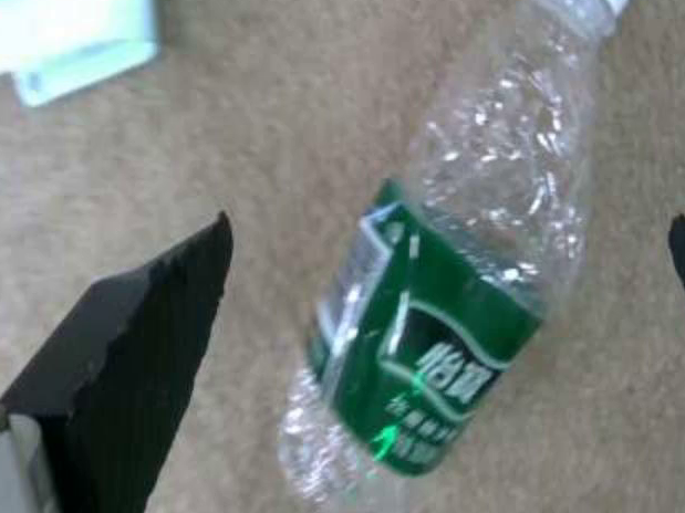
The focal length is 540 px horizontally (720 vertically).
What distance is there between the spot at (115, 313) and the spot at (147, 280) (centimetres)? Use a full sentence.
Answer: The direct distance between the spot at (115, 313) and the spot at (147, 280) works out to 0.8 cm.
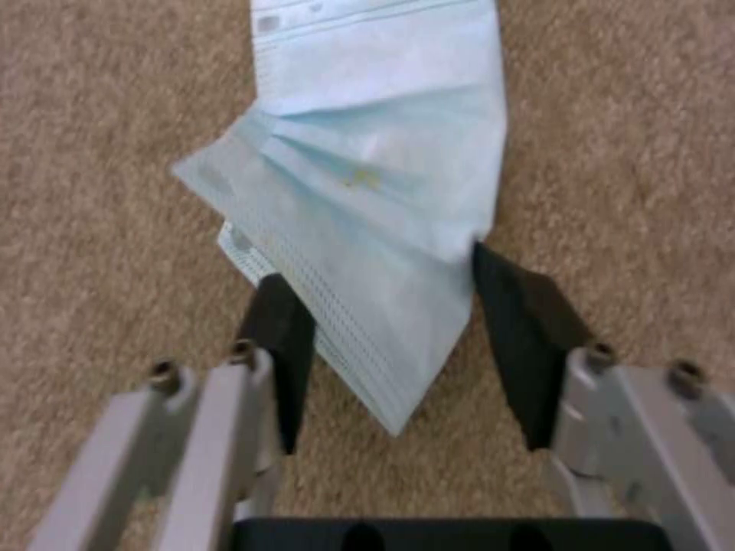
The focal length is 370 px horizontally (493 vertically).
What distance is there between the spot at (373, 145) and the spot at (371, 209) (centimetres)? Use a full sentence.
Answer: The direct distance between the spot at (373, 145) and the spot at (371, 209) works out to 1.6 cm.
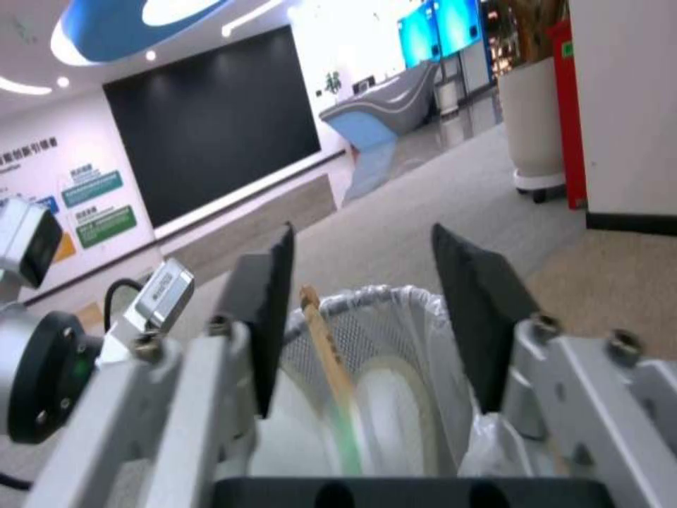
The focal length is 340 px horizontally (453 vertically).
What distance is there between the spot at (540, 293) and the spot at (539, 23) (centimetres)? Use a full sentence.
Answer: The direct distance between the spot at (540, 293) and the spot at (539, 23) works out to 103.8 cm.
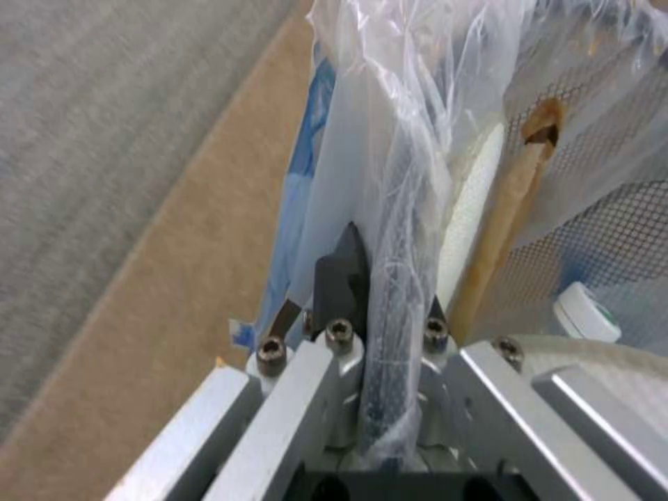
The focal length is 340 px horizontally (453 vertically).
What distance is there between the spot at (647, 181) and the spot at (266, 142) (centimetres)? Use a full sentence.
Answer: The direct distance between the spot at (647, 181) and the spot at (266, 142) works out to 56.1 cm.
